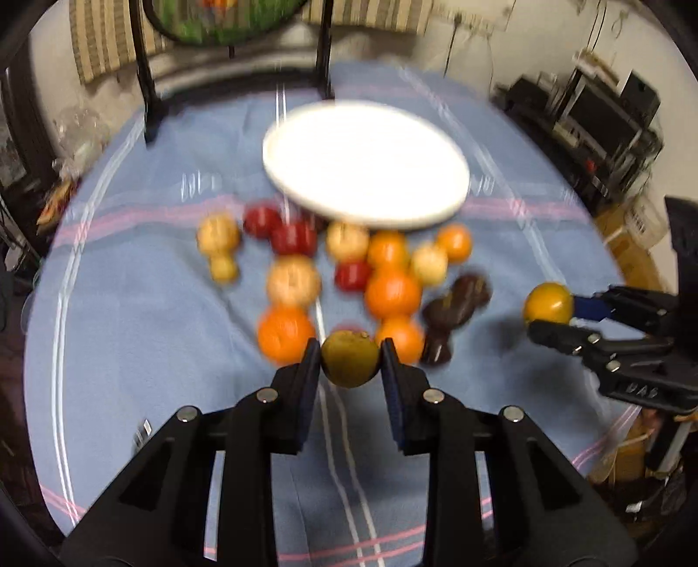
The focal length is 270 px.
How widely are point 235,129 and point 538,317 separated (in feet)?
1.45

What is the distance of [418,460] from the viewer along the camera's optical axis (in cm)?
16.7

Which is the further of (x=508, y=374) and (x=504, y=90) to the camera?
(x=504, y=90)

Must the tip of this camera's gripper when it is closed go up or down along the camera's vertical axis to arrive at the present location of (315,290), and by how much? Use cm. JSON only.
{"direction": "up", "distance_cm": 2.4}

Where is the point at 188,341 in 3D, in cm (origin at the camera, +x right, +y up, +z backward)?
(-13.6, -5.5, -19.4)

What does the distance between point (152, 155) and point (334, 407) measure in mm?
437

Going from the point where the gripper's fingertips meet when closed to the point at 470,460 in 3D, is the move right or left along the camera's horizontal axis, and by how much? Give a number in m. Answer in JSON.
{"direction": "right", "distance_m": 0.030}

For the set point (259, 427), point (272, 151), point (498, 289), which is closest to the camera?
point (259, 427)

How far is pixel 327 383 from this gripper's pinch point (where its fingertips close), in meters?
0.08

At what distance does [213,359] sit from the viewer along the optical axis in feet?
0.62

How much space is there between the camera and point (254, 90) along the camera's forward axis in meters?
0.40

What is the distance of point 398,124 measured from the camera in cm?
36.1

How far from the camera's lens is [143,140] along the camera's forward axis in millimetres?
331

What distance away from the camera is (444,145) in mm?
333

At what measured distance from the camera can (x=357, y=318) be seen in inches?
8.93

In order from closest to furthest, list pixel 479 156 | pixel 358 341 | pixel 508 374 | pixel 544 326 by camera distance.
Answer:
1. pixel 358 341
2. pixel 544 326
3. pixel 508 374
4. pixel 479 156

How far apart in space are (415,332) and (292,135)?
28.8 centimetres

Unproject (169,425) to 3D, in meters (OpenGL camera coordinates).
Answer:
(-0.052, -0.043, -0.056)

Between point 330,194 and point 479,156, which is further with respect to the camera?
point 479,156

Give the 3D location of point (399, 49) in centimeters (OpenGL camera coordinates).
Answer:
(22.0, 98.3, -83.1)

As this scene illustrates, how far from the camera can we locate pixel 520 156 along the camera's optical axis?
397 mm

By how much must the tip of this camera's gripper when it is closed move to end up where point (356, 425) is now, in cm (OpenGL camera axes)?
(0.6, -7.6, -4.8)

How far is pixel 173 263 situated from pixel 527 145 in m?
0.67

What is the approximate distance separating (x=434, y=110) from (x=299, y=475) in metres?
0.58

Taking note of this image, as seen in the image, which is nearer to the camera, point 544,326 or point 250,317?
point 544,326

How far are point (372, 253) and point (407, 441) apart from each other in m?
0.18

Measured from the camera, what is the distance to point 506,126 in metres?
0.46
